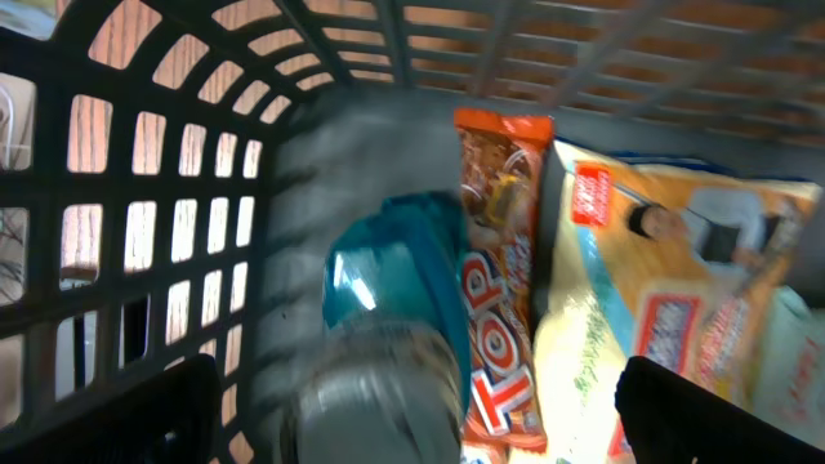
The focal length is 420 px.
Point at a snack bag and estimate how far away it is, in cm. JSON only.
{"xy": [677, 236], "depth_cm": 19.3}
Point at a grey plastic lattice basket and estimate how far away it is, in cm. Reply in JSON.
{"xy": [302, 97], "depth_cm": 21.6}
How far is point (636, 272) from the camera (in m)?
0.19
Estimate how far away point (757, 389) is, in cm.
21.7
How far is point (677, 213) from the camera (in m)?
0.19
